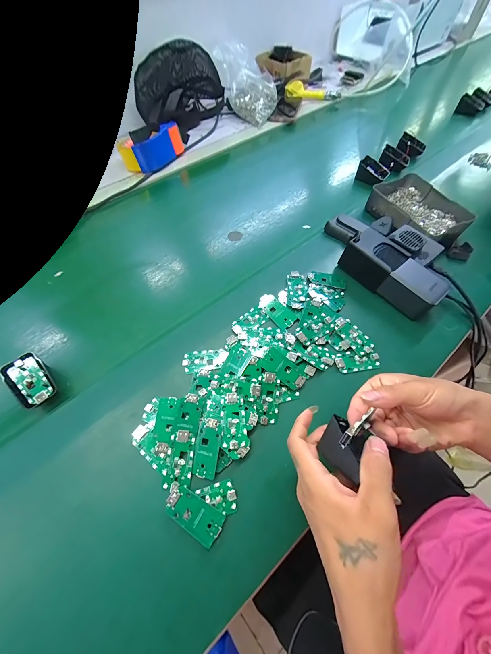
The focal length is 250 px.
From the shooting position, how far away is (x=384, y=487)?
0.189 m

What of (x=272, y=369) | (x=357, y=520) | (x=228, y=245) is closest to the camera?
(x=357, y=520)

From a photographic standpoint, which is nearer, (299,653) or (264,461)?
(264,461)

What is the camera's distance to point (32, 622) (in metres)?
0.240

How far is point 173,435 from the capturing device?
0.302 meters

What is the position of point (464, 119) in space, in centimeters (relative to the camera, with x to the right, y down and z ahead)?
(69.5, -66.0, 80.4)

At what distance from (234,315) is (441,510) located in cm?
41.7

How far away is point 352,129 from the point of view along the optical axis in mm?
775

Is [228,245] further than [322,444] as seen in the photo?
Yes

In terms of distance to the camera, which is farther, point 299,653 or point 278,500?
point 299,653

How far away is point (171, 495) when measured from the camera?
0.912 ft

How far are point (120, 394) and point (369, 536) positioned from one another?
0.309m

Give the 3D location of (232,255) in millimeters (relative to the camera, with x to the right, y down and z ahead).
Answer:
(-24, -136, 482)

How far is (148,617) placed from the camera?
9.60 inches

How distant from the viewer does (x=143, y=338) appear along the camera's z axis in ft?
1.425

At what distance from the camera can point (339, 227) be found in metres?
0.479

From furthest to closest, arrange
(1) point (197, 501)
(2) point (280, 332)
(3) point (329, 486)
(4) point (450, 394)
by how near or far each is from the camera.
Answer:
(2) point (280, 332) > (1) point (197, 501) > (4) point (450, 394) > (3) point (329, 486)

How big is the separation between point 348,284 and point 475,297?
8.57 inches

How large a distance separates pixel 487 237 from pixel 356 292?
33.8 cm

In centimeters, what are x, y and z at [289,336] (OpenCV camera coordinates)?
(6.4, 1.3, 36.9)

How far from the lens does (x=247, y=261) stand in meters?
0.474

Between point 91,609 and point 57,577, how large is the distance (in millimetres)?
47

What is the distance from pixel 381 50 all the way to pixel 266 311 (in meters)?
1.287
